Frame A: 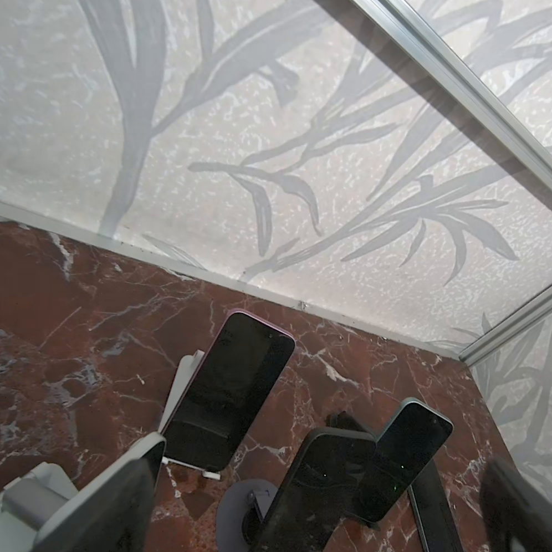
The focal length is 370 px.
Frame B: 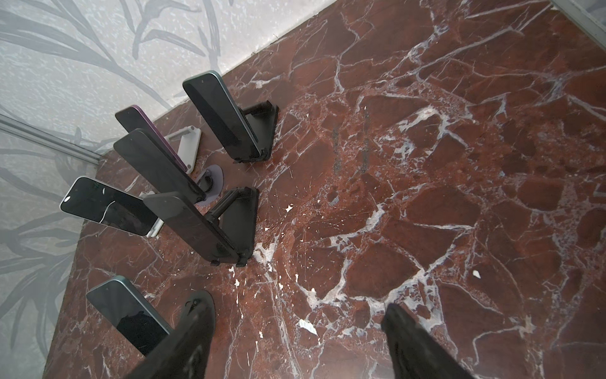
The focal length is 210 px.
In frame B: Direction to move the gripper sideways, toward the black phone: left.
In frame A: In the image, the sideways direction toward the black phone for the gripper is right.
